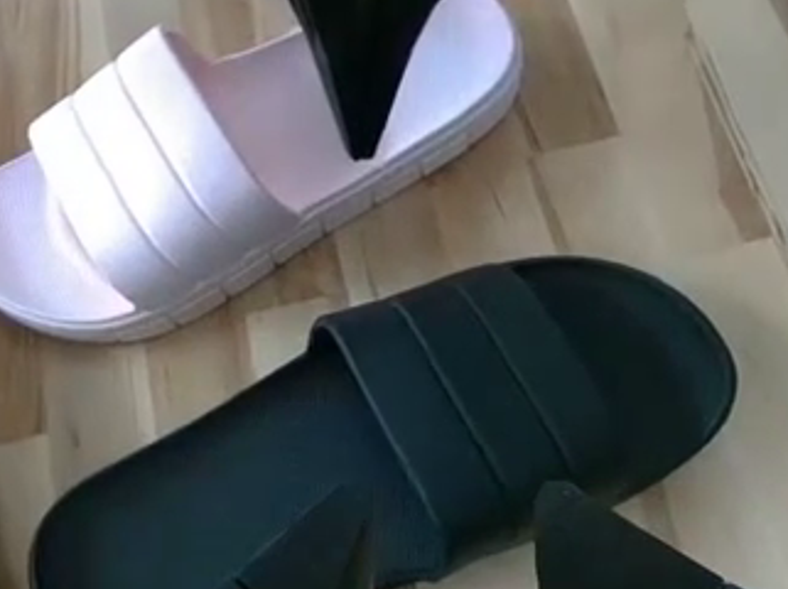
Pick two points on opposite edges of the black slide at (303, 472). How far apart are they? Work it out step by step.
True size: about 25.6 cm
Endpoints: (32, 559), (719, 339)
Size in the image = sqrt((719 - 32)^2 + (559 - 339)^2) = 721 px
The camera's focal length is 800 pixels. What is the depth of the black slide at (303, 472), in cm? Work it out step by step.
Distance from the camera = focal length * true size / size in the image = 800 * 25.6 / 721 = 28.4 cm
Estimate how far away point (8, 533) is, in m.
0.31
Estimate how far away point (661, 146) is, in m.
0.35
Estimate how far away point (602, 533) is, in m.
0.09
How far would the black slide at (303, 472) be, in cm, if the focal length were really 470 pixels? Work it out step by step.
Distance from the camera = focal length * true size / size in the image = 470 * 25.6 / 721 = 16.7 cm
